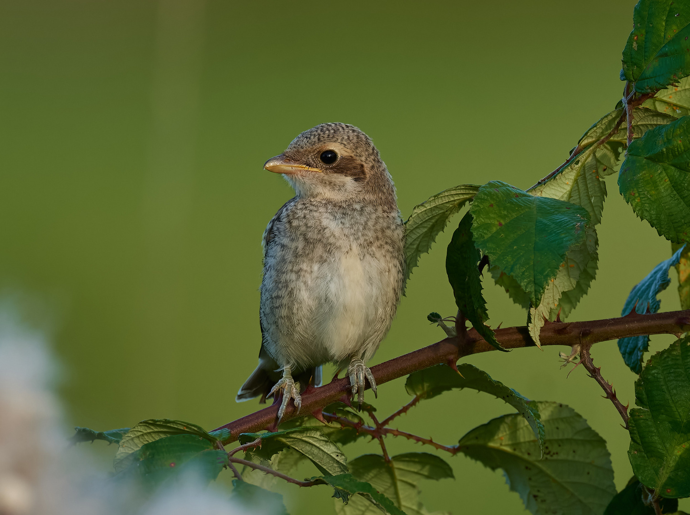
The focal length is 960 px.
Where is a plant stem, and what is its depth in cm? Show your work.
Pixel: (387, 431)
Endpoints: (324, 416), (457, 450)
Span in the image = √((457 − 324)² + (450 − 416)²) = 137 px
True span ≈ 4.4 cm
Depth = focal length × true span / span in the image = 960 × 4.4 / 137 = 30.8 cm
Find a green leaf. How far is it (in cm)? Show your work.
Pixel: (592, 200)
Endpoints: (539, 343), (620, 109)
Span in the image = √((620 − 539)² + (343 − 109)²) = 248 px
True span ≈ 7.9 cm
Depth = focal length × true span / span in the image = 960 × 7.9 / 248 = 30.6 cm
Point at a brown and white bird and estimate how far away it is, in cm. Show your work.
Pixel: (328, 264)
Endpoints: (299, 406), (350, 125)
Span in the image = √((350 − 299)² + (406 − 125)²) = 286 px
True span ≈ 11.5 cm
Depth = focal length × true span / span in the image = 960 × 11.5 / 286 = 38.6 cm
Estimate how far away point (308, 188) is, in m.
0.40
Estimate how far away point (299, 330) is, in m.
0.38
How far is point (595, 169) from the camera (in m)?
0.30
